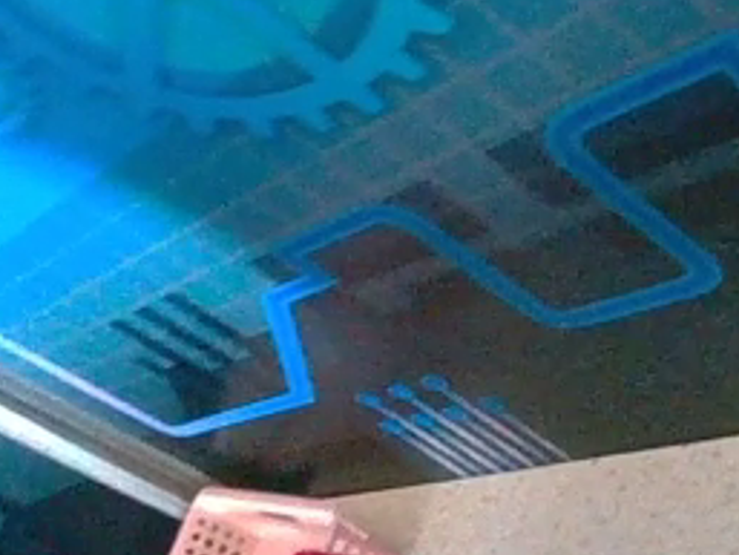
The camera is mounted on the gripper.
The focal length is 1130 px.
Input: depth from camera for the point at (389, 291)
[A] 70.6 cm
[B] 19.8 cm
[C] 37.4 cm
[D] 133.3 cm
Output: [A] 70.6 cm
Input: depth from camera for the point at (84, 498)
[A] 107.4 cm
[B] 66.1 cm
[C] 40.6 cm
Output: [A] 107.4 cm
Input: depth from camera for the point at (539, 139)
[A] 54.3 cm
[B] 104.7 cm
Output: [A] 54.3 cm
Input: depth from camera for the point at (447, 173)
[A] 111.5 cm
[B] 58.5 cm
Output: [B] 58.5 cm
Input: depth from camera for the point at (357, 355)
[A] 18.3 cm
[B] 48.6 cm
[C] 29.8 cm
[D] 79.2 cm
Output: [D] 79.2 cm
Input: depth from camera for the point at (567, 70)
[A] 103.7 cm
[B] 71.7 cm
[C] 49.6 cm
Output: [C] 49.6 cm
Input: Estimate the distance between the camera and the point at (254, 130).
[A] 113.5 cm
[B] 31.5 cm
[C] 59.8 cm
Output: [C] 59.8 cm
